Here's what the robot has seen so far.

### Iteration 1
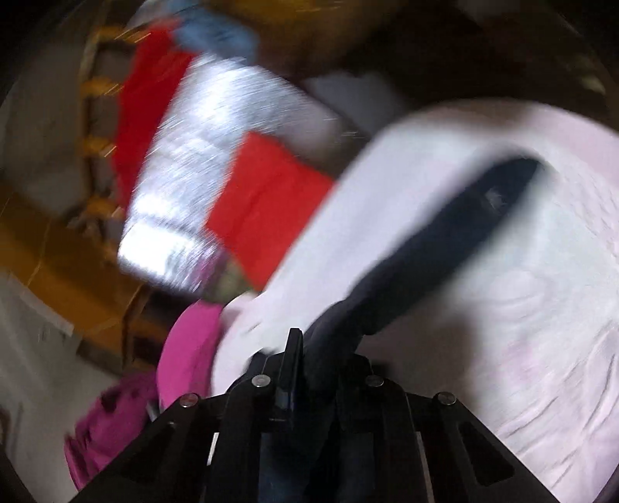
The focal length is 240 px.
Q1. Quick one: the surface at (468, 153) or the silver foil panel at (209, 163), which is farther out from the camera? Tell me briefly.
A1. The more distant is the silver foil panel at (209, 163).

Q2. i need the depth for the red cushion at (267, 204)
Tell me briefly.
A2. Maybe 25.7 in.


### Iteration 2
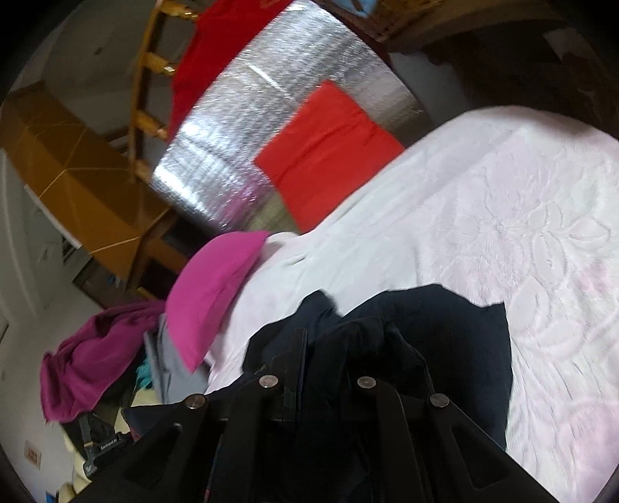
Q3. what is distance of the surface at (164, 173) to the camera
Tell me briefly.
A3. It's about 31.6 in away.

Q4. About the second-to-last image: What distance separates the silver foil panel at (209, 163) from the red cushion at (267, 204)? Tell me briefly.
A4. ~11.4 in

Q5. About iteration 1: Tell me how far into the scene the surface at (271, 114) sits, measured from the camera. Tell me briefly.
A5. Approximately 24.7 in.

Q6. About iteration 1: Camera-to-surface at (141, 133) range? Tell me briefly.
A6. Looks like 22.4 in.

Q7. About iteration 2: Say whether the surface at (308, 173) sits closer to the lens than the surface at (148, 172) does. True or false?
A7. true

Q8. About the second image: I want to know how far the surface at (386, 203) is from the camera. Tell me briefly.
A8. 16.6 in, roughly.

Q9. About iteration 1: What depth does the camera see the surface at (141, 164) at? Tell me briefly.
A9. Estimated at 24.9 in.

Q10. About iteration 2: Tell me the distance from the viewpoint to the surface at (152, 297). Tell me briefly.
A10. I'd estimate 38.5 in.

